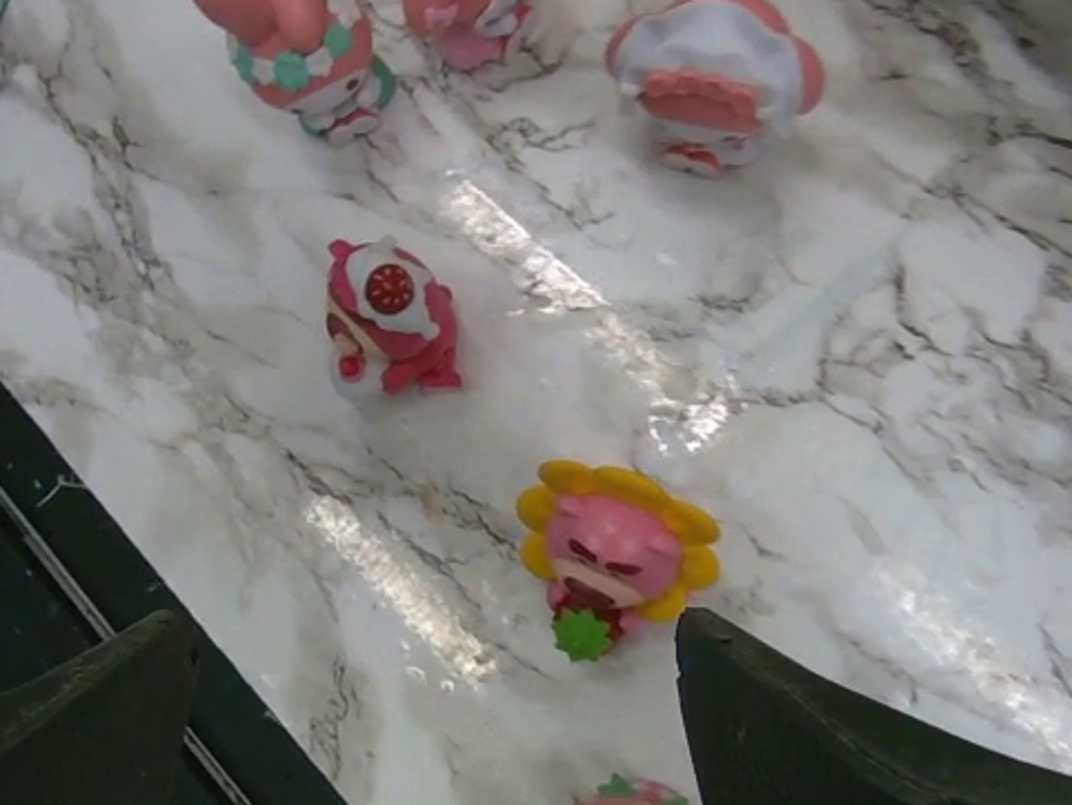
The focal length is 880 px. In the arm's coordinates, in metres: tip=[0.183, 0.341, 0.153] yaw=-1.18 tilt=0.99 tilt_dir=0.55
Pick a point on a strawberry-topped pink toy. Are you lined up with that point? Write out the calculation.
Strawberry-topped pink toy: pixel (394, 325)
Going straight down, the gripper lands at: (551, 621)
Offset right in the image ≈ -0.034 m
Offset up in the image ≈ 0.083 m
Image right, in the arm's axes = (cos(yaw), sin(yaw)) = (cos(-1.18), sin(-1.18)) = (0.381, -0.925)
Image up, in the arm's axes = (-sin(yaw), cos(yaw)) = (0.925, 0.381)
Move = offset right × image right + offset up × image up = -0.034 × (0.381, -0.925) + 0.083 × (0.925, 0.381) = (0.064, 0.063) m
Target = tip + move = (0.183, 0.341) + (0.064, 0.063) = (0.247, 0.404) m
Distance to move = √(0.064² + 0.063²) = 0.090 m
Lined up (within 0.02 m)? 0.090 ≥ 0.02, so no
